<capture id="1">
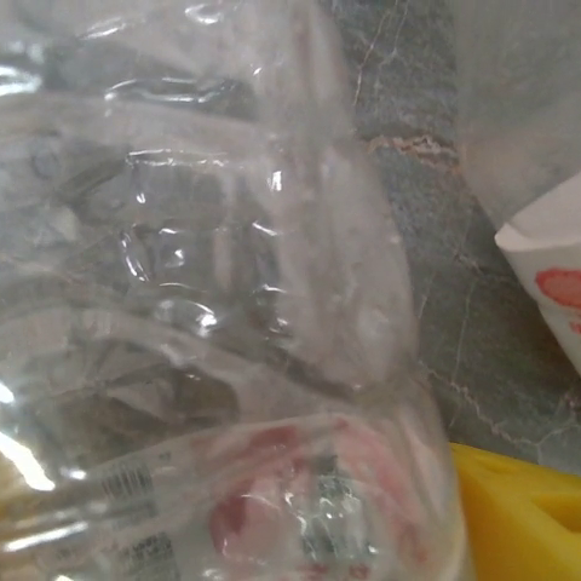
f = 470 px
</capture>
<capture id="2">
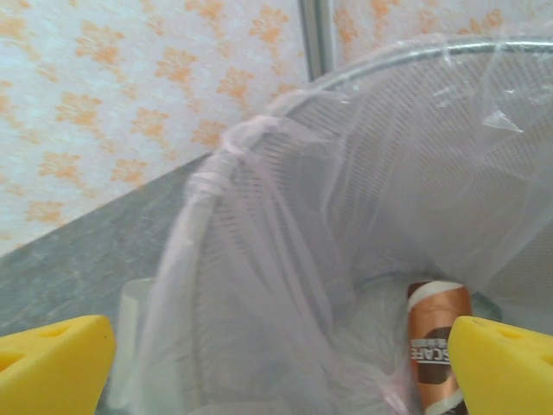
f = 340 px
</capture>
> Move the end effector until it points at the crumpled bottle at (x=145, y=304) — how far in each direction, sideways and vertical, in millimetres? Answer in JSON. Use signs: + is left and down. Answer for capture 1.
{"left_mm": 18, "down_mm": -28}
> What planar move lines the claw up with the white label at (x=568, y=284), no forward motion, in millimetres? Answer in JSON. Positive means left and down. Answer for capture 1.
{"left_mm": -47, "down_mm": -44}
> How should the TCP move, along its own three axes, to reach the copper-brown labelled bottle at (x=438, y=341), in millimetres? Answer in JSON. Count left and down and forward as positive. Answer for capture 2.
{"left_mm": -131, "down_mm": 151, "forward_mm": 132}
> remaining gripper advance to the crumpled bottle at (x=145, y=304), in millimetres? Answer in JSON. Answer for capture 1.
{"answer_mm": 15}
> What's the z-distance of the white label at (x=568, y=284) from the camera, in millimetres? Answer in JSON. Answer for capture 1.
{"answer_mm": 67}
